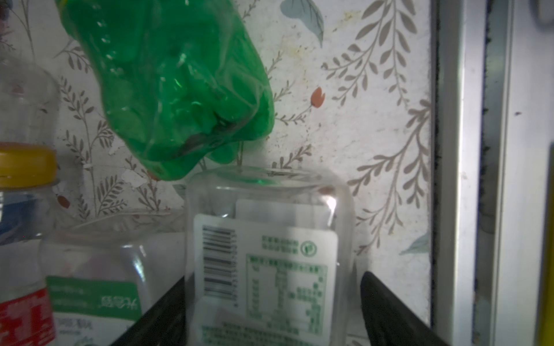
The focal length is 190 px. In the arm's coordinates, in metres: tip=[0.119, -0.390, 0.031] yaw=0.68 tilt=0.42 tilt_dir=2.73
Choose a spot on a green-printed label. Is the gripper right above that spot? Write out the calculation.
Green-printed label: pixel (283, 277)
Spot straight below the gripper: (275, 285)
Offset right in the picture ≈ 0.007 m
Offset up in the picture ≈ 0.019 m
Picture right, in the arm's axes = (cos(yaw), sin(yaw)) = (cos(0.68), sin(0.68)) = (0.778, 0.629)
Picture up, in the arm's axes = (-sin(yaw), cos(yaw)) = (-0.629, 0.778)
Move = offset right · picture right + offset up · picture up = 0.007 · (0.778, 0.629) + 0.019 · (-0.629, 0.778) = (-0.007, 0.019) m
Goal = tip + move = (0.119, -0.390) + (-0.007, 0.019) = (0.112, -0.371) m
Length of the move = √((-0.007)² + 0.019²) = 0.02025 m
Lined up (within 0.02 m)? 0.02025 ≥ 0.02, so no
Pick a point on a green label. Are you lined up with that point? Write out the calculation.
Green label: pixel (89, 285)
Spot straight below the gripper: (275, 285)
Offset right in the picture ≈ -0.079 m
Offset up in the picture ≈ 0.006 m
Picture right, in the arm's axes = (cos(yaw), sin(yaw)) = (cos(0.68), sin(0.68)) = (0.778, 0.629)
Picture up, in the arm's axes = (-sin(yaw), cos(yaw)) = (-0.629, 0.778)
Move = offset right · picture right + offset up · picture up = -0.079 · (0.778, 0.629) + 0.006 · (-0.629, 0.778) = (-0.065, -0.045) m
Goal = tip + move = (0.119, -0.390) + (-0.065, -0.045) = (0.054, -0.435) m
Length of the move = √((-0.065)² + (-0.045)²) = 0.079 m
Lined up (within 0.02 m)? 0.079 ≥ 0.02, so no
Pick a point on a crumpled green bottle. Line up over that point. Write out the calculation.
Crumpled green bottle: pixel (179, 89)
Spot straight below the gripper: (275, 285)
Offset right in the picture ≈ -0.024 m
Offset up in the picture ≈ 0.077 m
Picture right, in the arm's axes = (cos(yaw), sin(yaw)) = (cos(0.68), sin(0.68)) = (0.778, 0.629)
Picture up, in the arm's axes = (-sin(yaw), cos(yaw)) = (-0.629, 0.778)
Move = offset right · picture right + offset up · picture up = -0.024 · (0.778, 0.629) + 0.077 · (-0.629, 0.778) = (-0.067, 0.045) m
Goal = tip + move = (0.119, -0.390) + (-0.067, 0.045) = (0.052, -0.345) m
Length of the move = √((-0.067)² + 0.045²) = 0.081 m
Lined up already (within 0.02 m)? 0.081 ≥ 0.02, so no
